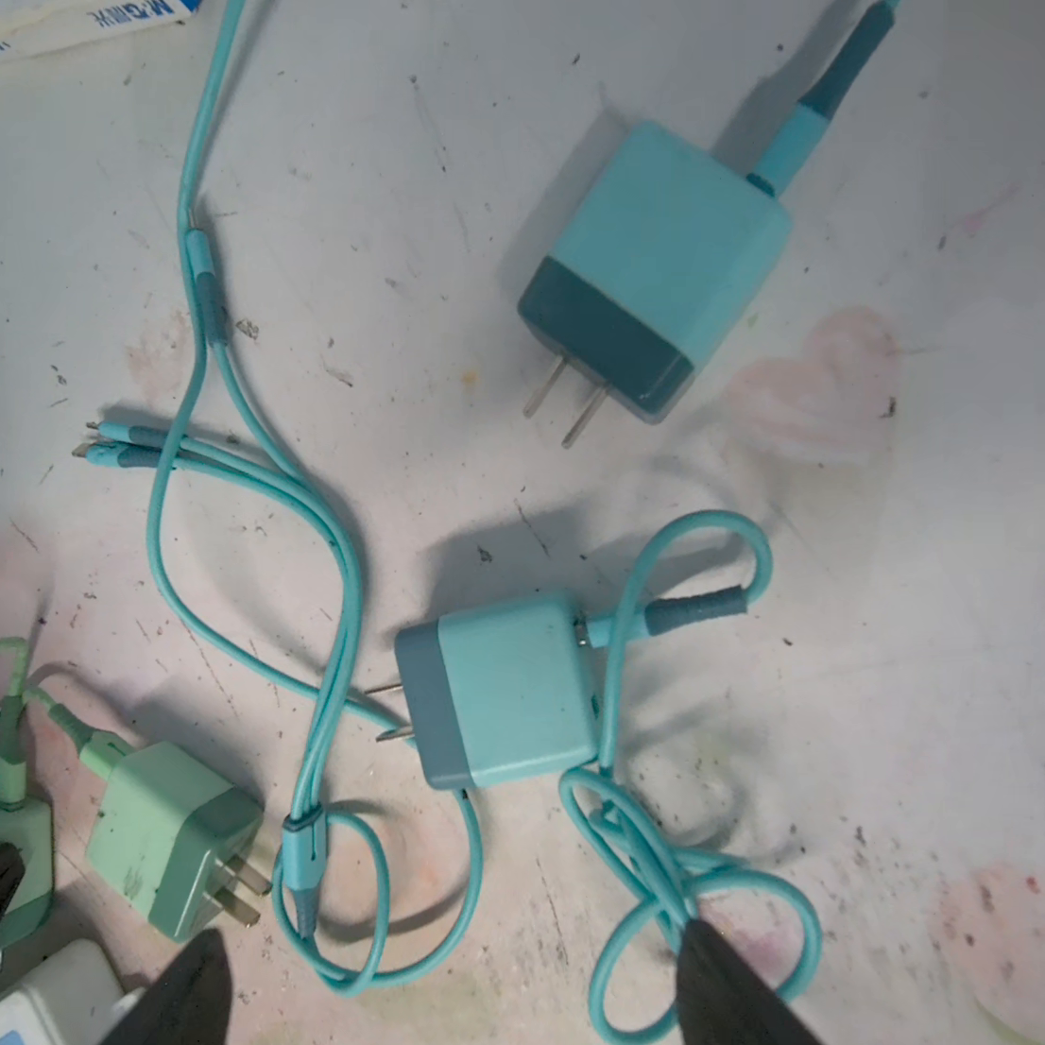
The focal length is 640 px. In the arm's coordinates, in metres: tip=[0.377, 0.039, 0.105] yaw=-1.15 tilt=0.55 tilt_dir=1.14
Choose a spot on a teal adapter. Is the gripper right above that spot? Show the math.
Teal adapter: pixel (503, 693)
Where the gripper would land: (547, 783)
Offset right in the picture: about -0.008 m
Offset up in the picture: about 0.023 m
Picture right, in the arm's axes = (cos(yaw), sin(yaw)) = (cos(-1.15), sin(-1.15)) = (0.408, -0.913)
Picture up, in the arm's axes = (-sin(yaw), cos(yaw)) = (0.913, 0.408)
Move = offset right * picture right + offset up * picture up = -0.008 * (0.408, -0.913) + 0.023 * (0.913, 0.408) = (0.018, 0.017) m
Target = tip + move = (0.377, 0.039) + (0.018, 0.017) = (0.395, 0.056) m
Distance to move = sqrt(0.018^2 + 0.017^2) = 0.025 m
Lined up (within 0.02 m)? 0.025 >= 0.02, so no
